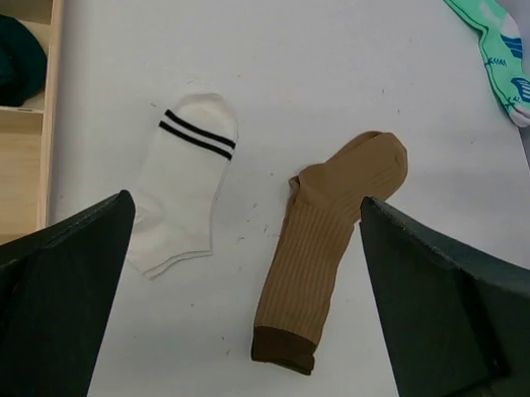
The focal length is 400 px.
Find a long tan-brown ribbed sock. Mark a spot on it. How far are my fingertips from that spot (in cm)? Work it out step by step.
Where the fingertips would meet: pixel (245, 203), depth: about 14.9 cm
Long tan-brown ribbed sock: pixel (369, 166), depth: about 49.1 cm
Ahead = object depth - fingertip depth = 49.1 - 14.9 = 34.2 cm
Right of the fingertips: about 14.0 cm
Down from the fingertips: about -0.5 cm
Total distance = sqrt(ahead^2 + right^2 + down^2) = sqrt(34.2^2 + 14.0^2 + (-0.5)^2) = 37.0 cm
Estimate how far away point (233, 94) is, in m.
0.448
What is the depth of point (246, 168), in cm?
43.1
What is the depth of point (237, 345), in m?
0.377
